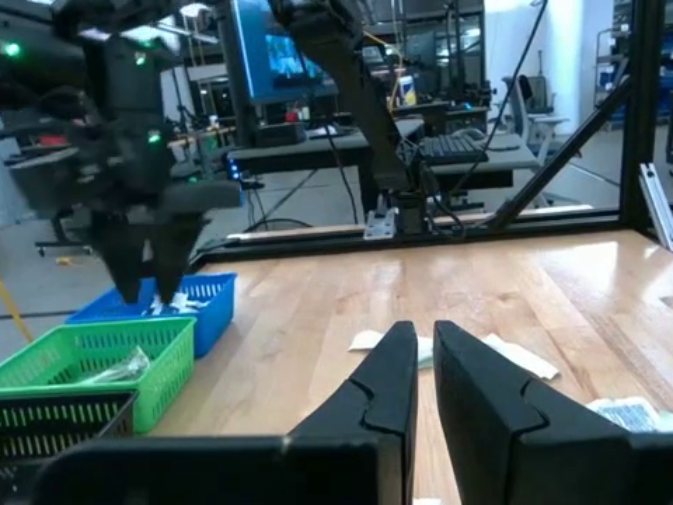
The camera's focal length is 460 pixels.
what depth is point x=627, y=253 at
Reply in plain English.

The camera is separated from point x=627, y=253 by 60.8 centimetres.

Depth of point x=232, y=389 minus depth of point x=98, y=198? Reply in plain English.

The depth of point x=232, y=389 minus the depth of point x=98, y=198 comes out to 8.5 centimetres.

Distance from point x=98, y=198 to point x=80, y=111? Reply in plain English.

Measured point to point, point x=80, y=111 and point x=98, y=198 are 6.6 centimetres apart.

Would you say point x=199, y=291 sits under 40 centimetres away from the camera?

nope

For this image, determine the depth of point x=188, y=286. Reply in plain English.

Point x=188, y=286 is at a depth of 57.0 centimetres.

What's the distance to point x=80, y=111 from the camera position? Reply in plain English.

The distance between the camera and point x=80, y=111 comes out to 35.0 centimetres.

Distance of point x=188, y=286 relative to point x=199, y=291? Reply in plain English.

Measured in 3D, the distance from point x=199, y=291 to point x=188, y=286 is 1.6 centimetres.

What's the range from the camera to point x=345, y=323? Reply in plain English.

Along the camera's viewing axis, point x=345, y=323 is 52.6 centimetres out.

